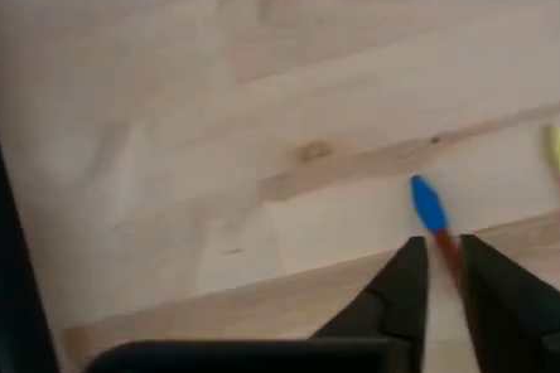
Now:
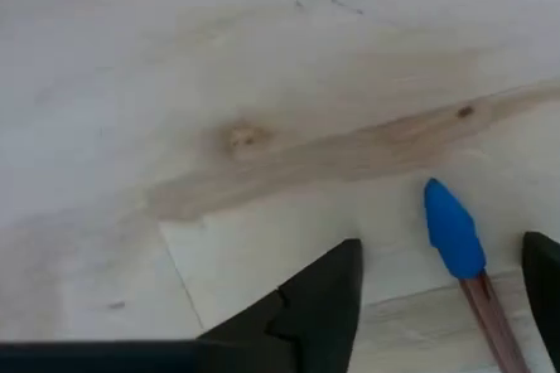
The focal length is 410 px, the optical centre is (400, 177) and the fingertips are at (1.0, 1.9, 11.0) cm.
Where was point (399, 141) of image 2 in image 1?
[400, 155]
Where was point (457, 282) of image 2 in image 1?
[431, 235]
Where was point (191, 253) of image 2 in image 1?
[283, 219]
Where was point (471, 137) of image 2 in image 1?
[438, 153]
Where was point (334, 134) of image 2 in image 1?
[366, 150]
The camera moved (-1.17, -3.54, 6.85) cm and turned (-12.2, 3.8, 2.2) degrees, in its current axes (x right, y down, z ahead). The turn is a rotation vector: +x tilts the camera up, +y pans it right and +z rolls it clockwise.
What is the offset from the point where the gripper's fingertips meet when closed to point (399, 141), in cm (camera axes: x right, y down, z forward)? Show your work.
In image 1: (400, 155)
Lens distortion: small
Corrected for the turn = (400, 155) rotated by (12.2, -3.8, -2.2) degrees = (370, 65)
Disparity in y = 65 - 141 = -76 px
Pixels from centre = 65 - 177 = -112 px
Depth = (focal length * move down - pixels from centre * move ahead) / disparity = (410 * (-3.54) - (-112) * 6.85) / (-76) = (-1451.4 - (-767.2)) / (-76) = -684.2 / (-76) = 9.0 cm
Right of the camera = (x - centre x) * depth / focal length = (399 - 400) * 9.0 / 410 = 0.0 cm
Down from the camera = (y - centre y) * depth / focal length = (141 - 177) * 9.0 / 410 = -0.8 cm
From the fingertips = (right, down, depth) - fingertips = (0.0, -0.8, 9.0) - (1.0, 1.9, 11.0) = (-1.0, -2.7, -2.0) cm
Between the fingers? no
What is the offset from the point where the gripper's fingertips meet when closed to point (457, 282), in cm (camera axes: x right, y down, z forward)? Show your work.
In image 1: (431, 235)
Lens distortion: small
Corrected for the turn = (431, 235) rotated by (12.2, -3.8, -2.2) degrees = (404, 147)
Disparity in y = 147 - 282 = -135 px
Pixels from centre = 147 - 177 = -30 px
Depth = (focal length * move down - pixels from centre * move ahead) / disparity = (410 * (-3.54) - (-30) * 6.85) / (-135) = (-1451.4 - (-205.5)) / (-135) = -1245.9 / (-135) = 9.2 cm
Right of the camera = (x - centre x) * depth / focal length = (457 - 400) * 9.2 / 410 = 1.3 cm
Down from the camera = (y - centre y) * depth / focal length = (282 - 177) * 9.2 / 410 = 2.4 cm
From the fingertips = (right, down, depth) - fingertips = (1.3, 2.4, 9.2) - (1.0, 1.9, 11.0) = (0.3, 0.5, -1.8) cm
Between the fingers? yes
